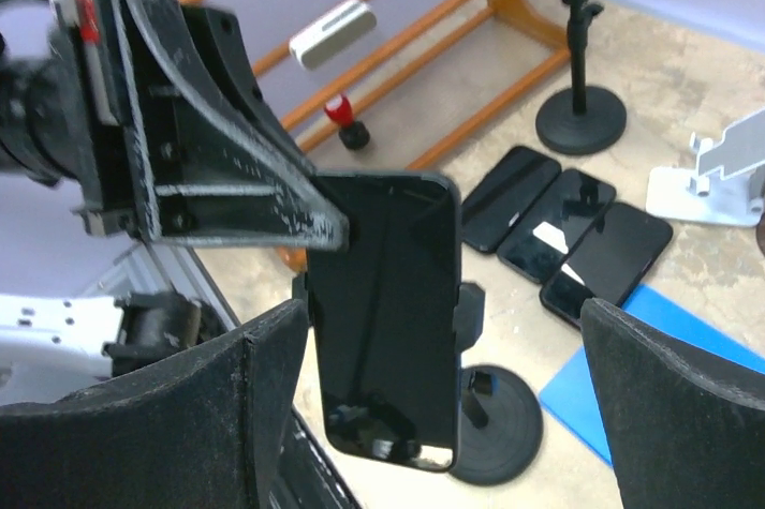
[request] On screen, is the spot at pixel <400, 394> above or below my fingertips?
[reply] below
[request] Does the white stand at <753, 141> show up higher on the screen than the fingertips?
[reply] yes
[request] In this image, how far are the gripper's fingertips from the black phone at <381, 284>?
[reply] 5.9 cm
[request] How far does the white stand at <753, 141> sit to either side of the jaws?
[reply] 27.4 cm to the right
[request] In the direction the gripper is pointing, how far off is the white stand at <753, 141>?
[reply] 25.8 cm
